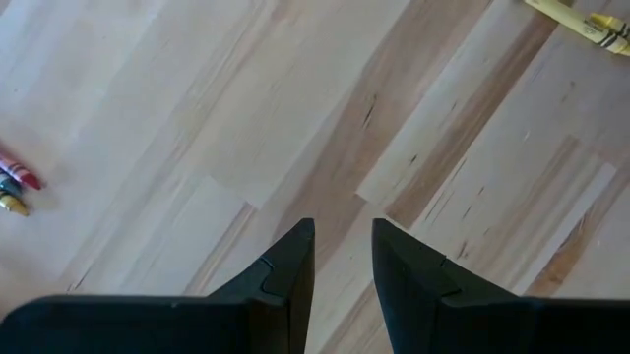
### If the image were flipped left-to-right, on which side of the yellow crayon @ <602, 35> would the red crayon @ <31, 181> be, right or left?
Right

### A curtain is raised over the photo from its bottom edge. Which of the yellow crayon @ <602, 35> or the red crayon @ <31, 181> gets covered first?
The red crayon

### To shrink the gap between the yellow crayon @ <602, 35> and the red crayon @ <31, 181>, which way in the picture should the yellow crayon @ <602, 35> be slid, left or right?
Left

